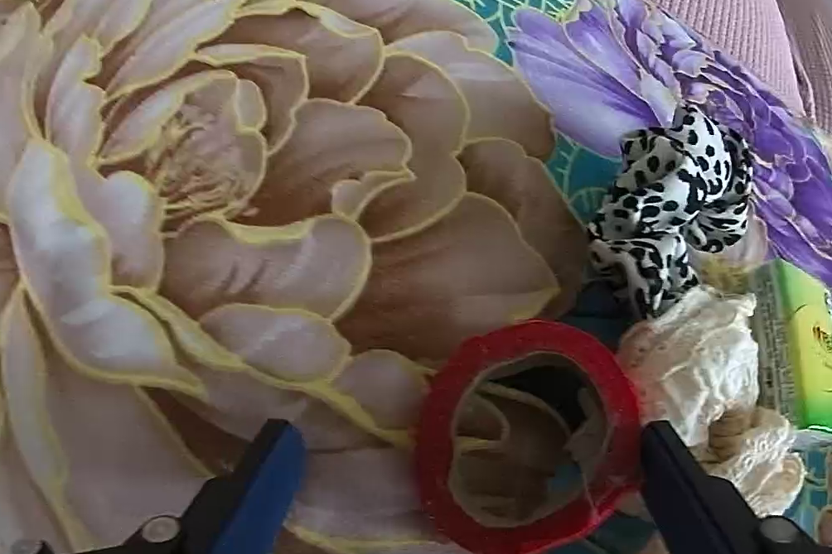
> Does the red tape roll stretch wider than 6.6 centimeters? (Y/N)
N
> Kindly provide the distance between the red tape roll at [496, 349] and the floral cloth at [197, 147].
Roughly 10.6 centimeters in a straight line.
